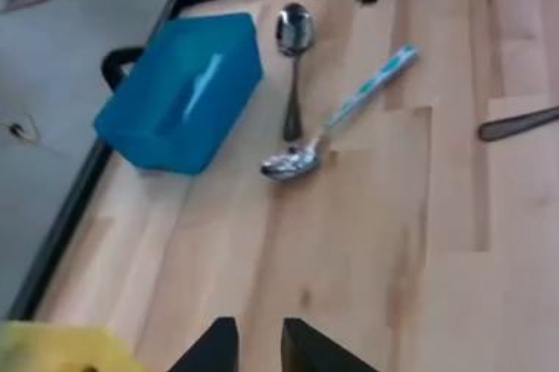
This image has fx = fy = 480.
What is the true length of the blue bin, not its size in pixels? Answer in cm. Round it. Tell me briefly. 20 cm or so.
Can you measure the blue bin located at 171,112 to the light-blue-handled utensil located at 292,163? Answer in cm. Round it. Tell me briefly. 21 cm
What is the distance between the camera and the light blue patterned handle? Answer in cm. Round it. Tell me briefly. Close to 46 cm.
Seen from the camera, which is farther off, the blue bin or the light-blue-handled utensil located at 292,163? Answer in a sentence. The blue bin is further away.
